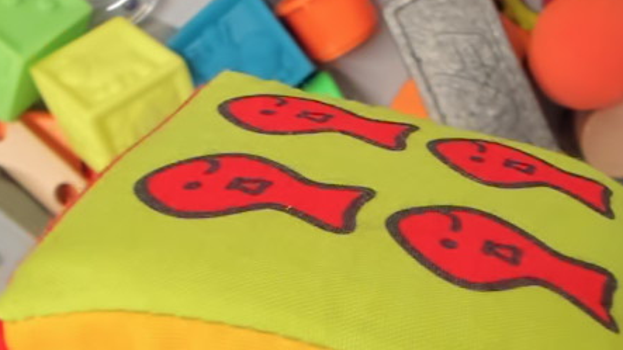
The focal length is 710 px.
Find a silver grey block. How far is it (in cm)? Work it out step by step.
Pixel: (445, 24)
Edges: (422, 94), (513, 52)
Apparent span = √((513 − 422)² + (94 − 52)²) = 100 px
True span ≈ 4.8 cm
Depth = focal length × true span / apparent span = 710 × 4.8 / 100 = 34.1 cm
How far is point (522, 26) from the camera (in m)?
0.390
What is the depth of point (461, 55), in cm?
35.7
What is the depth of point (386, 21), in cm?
35.9
